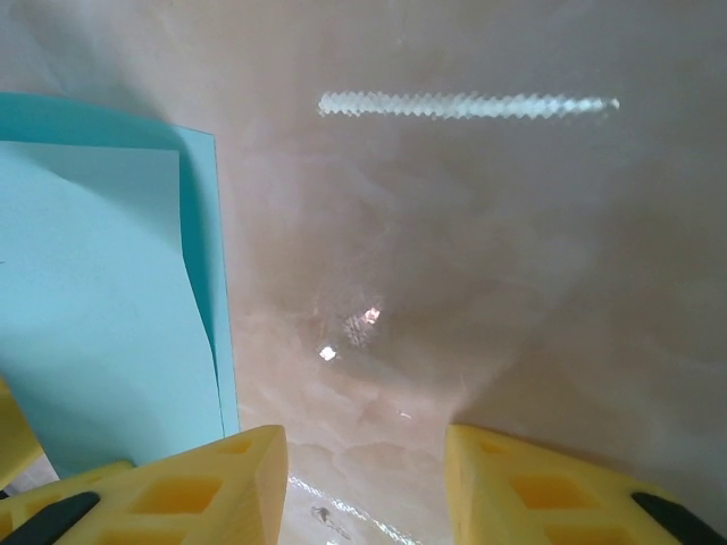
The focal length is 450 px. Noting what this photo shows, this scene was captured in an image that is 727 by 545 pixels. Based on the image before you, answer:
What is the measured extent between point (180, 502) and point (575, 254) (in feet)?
0.240

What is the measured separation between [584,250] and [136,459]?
180mm

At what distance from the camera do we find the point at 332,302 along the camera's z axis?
9.6 centimetres

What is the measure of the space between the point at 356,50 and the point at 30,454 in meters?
0.205

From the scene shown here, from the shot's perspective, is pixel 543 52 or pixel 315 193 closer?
pixel 543 52

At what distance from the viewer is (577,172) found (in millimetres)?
61

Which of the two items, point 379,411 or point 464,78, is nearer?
point 464,78

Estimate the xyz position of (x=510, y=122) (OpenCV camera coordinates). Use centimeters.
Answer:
(2.1, -2.2, 6.3)

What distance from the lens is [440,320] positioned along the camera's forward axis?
0.083 metres

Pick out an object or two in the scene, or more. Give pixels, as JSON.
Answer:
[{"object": "doubled paper", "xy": [103, 295]}]

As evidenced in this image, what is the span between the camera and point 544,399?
0.256 ft

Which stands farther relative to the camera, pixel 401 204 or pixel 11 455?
pixel 11 455

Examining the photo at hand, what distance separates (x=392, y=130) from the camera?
74mm

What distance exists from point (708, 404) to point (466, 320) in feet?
0.122

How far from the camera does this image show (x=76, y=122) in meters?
0.119

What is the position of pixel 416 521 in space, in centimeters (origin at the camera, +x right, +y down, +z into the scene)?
(1.3, 6.1, 11.0)

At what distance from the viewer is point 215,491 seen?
0.070 m

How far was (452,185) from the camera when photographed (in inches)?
2.83
